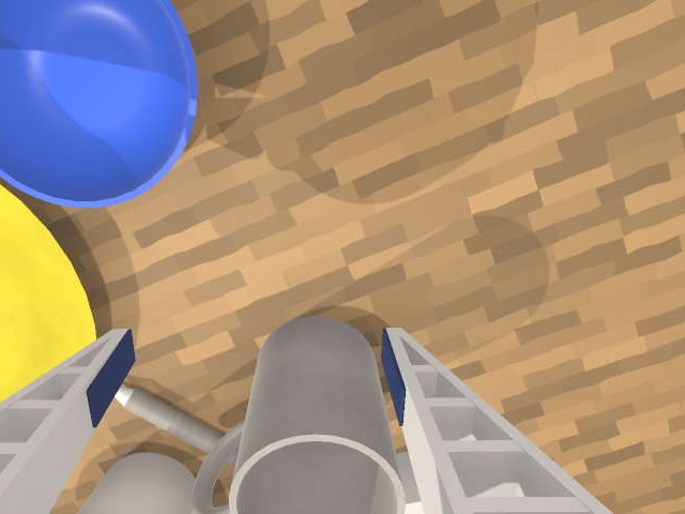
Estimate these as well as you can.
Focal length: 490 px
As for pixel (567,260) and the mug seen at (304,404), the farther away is pixel (567,260).
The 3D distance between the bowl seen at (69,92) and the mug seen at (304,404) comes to 7.0 inches.
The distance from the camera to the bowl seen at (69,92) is 8.6 inches.
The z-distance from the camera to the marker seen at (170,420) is 10.8 inches.
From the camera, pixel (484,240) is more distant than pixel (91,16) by 2.0 inches.
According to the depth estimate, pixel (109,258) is 9.9 inches from the camera.
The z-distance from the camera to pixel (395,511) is 7.6 inches.
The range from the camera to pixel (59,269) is 9.1 inches.
